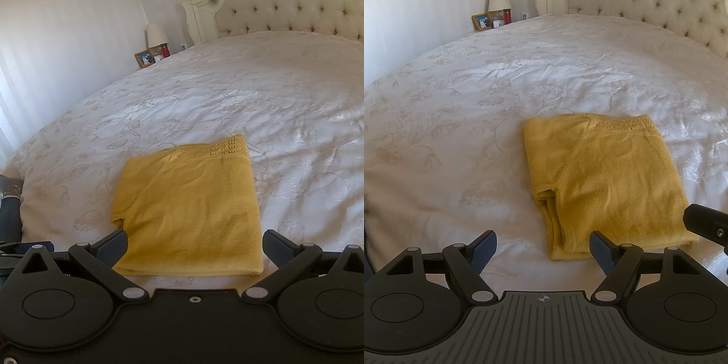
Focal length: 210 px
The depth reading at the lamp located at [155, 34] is 146 cm.
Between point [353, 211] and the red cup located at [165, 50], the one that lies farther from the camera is the red cup located at [165, 50].
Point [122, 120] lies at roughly 59 cm from the camera.
